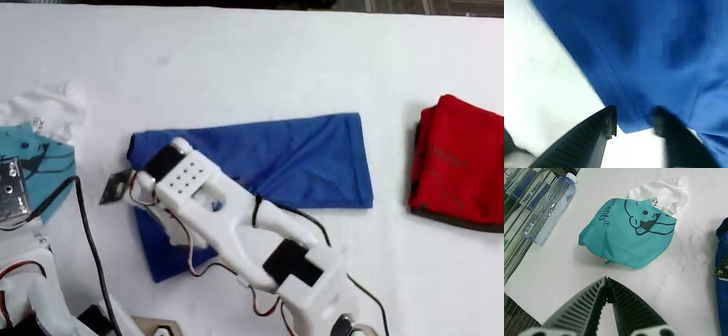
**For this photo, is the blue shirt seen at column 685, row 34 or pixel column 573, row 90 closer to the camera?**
The blue shirt seen at column 685, row 34 is closer to the camera.

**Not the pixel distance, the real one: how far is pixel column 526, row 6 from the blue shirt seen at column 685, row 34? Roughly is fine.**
Estimated: 0.11 meters.

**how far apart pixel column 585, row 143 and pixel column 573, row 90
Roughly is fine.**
It comes to 0.09 meters.

